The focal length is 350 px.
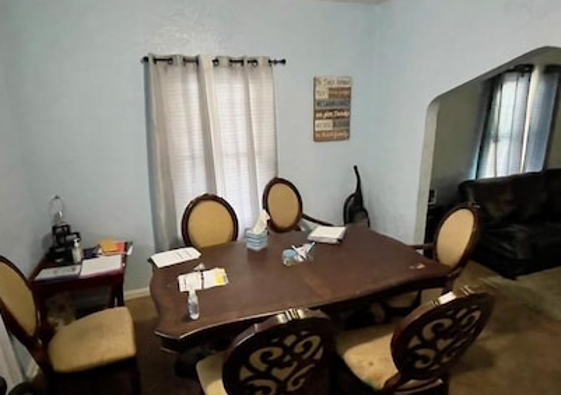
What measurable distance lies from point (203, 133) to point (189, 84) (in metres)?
0.40

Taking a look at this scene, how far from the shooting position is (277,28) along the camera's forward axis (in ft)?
10.9

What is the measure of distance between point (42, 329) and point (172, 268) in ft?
2.61

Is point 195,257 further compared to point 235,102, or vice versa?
point 235,102

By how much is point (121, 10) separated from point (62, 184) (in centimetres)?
141

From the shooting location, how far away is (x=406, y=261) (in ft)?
6.83

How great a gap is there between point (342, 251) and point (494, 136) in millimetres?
3316

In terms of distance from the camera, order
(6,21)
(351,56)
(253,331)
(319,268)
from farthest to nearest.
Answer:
1. (351,56)
2. (6,21)
3. (319,268)
4. (253,331)

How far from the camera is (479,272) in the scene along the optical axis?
11.7 feet

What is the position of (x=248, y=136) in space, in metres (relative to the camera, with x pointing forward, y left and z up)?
(3.30, 0.29, 0.53)

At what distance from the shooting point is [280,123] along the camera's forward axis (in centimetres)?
351

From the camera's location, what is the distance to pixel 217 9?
3.10m

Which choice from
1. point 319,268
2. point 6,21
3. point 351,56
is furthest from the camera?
point 351,56

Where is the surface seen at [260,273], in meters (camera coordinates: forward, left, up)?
(1.98, 0.11, -0.44)

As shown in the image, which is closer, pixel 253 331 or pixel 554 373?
pixel 253 331

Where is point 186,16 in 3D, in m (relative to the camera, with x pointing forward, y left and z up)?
(3.02, 0.75, 1.43)

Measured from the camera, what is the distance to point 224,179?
3312 mm

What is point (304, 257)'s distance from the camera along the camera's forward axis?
2.17 meters

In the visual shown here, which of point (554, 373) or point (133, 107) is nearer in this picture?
point (554, 373)

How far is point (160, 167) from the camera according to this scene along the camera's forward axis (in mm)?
3010

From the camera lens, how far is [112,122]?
295cm

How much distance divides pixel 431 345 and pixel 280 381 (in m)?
0.64

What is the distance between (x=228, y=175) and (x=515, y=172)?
149 inches
